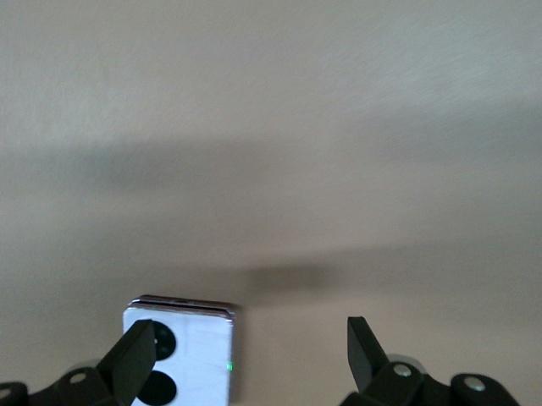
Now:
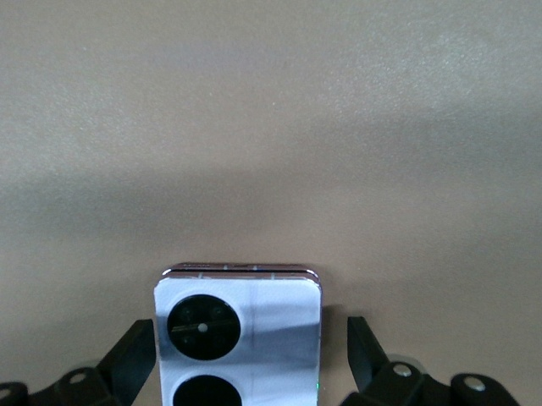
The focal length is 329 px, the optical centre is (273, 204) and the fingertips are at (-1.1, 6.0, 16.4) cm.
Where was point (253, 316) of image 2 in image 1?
[186, 337]
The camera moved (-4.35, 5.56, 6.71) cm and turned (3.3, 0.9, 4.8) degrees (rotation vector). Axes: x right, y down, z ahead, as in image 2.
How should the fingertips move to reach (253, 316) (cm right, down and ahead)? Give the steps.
Same point in image 1: (186, 337)
Lens distortion: small
Without the rotation = (186, 337) rotated by (-3.3, -0.9, -4.8) degrees = (191, 368)
Disparity in x = 191 - 253 = -62 px
Pixels from centre = 191 - 273 = -82 px
Depth = (focal length * move right - pixels from centre * move ahead) / disparity = (329 * (-4.35) - (-82) * 6.71) / (-62) = (-1431.15 - (-550.22)) / (-62) = -880.93 / (-62) = 14.2 cm
Right of the camera = (x - centre x) * depth / focal length = (253 - 273) * 14.2 / 329 = -0.9 cm
Down from the camera = (y - centre y) * depth / focal length = (316 - 204) * 14.2 / 329 = 4.8 cm
Offset = (right, down, depth) - fingertips = (-0.9, 4.8, 14.2) - (-1.1, 6.0, 16.4) = (0.2, -1.2, -2.2) cm
Would closing now pinch that exact spot? maybe
